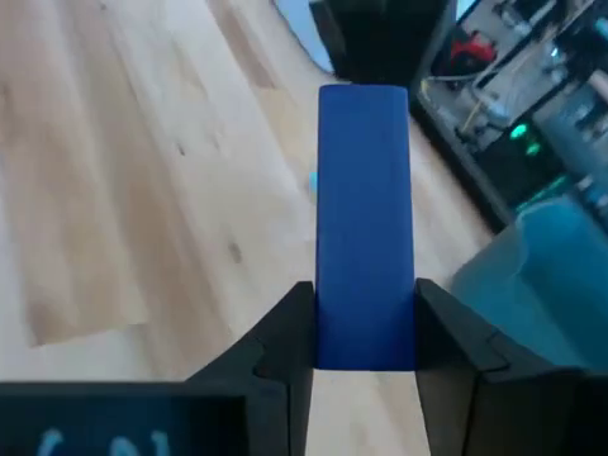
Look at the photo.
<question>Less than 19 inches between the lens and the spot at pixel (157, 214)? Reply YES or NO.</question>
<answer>YES</answer>
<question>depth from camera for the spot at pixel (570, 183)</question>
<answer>94.4 inches</answer>
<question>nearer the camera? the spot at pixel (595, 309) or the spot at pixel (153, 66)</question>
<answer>the spot at pixel (153, 66)</answer>
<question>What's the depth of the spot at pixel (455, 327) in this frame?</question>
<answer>3.0 inches</answer>
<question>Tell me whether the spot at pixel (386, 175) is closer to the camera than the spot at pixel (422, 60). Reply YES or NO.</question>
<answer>YES</answer>
